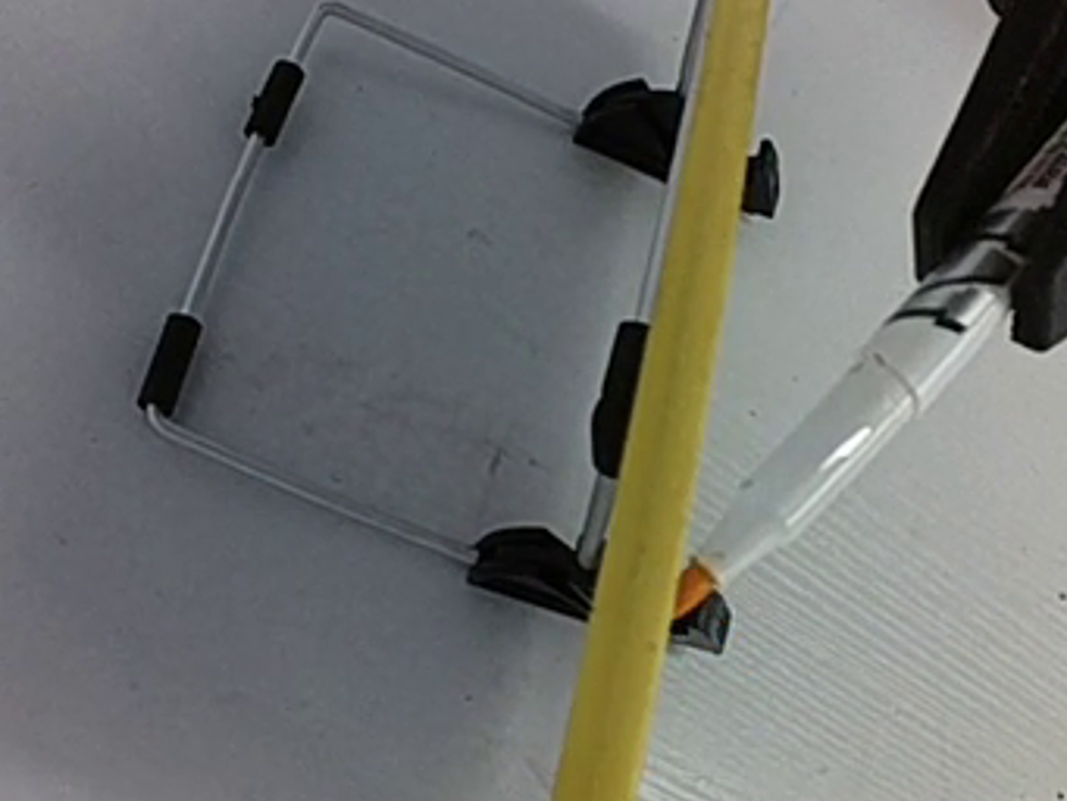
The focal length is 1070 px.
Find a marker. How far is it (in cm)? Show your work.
Pixel: (927, 339)
Edges: (886, 320), (954, 380)
Size in pixels = sqrt((954 - 886)^2 + (380 - 320)^2) = 91 px
True size ≈ 1.0 cm
Depth = focal length * true size / size in pixels = 1070 * 1.0 / 91 = 11.8 cm
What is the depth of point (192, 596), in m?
0.261
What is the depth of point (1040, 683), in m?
0.354
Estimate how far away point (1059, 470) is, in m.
0.397
